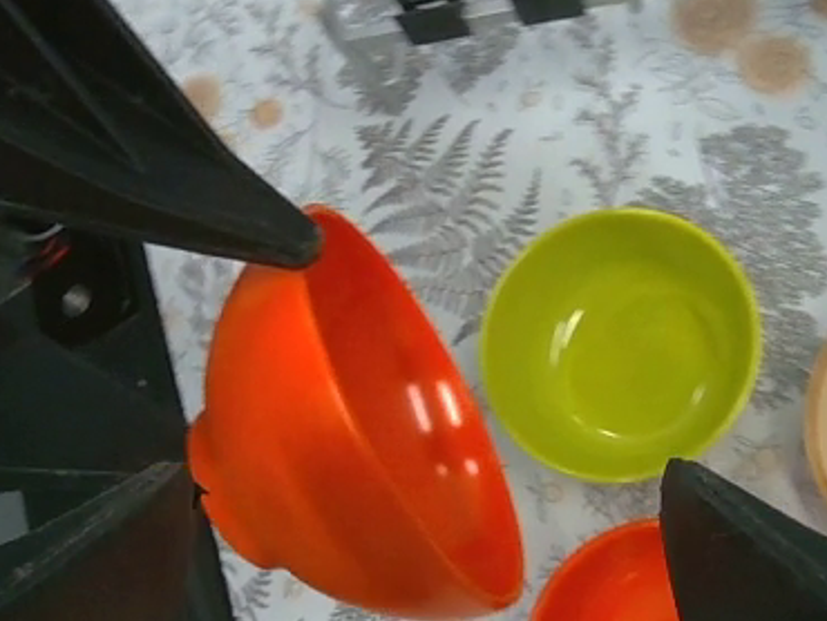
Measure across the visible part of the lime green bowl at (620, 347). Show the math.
Actual size ≈ 11.2 cm
Opposite edges: (520, 444), (721, 243)
Size in pixels = √((721 − 520)² + (444 − 243)²) = 284 px
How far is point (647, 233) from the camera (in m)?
0.364
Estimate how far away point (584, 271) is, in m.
0.388
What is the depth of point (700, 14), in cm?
42.0
